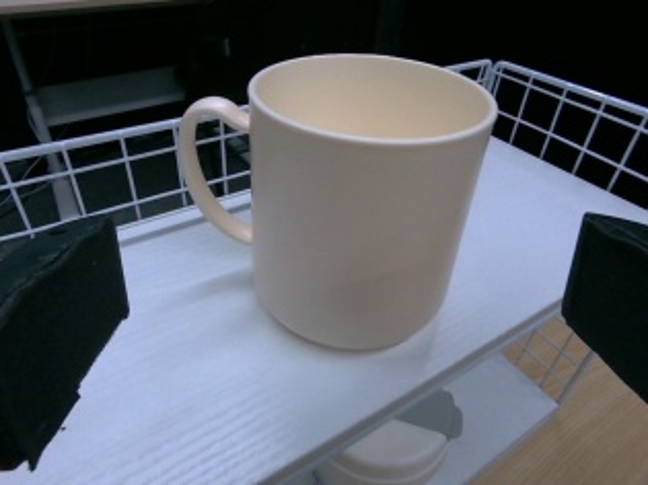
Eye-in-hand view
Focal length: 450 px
Input: Does the cream mug measure less than 30 cm from side to side?
A. No B. Yes
Output: B. Yes
Input: How far is the cream mug from me, looking through this camera?
A. 27.1 cm B. 12.7 cm C. 18.6 cm
Output: B. 12.7 cm
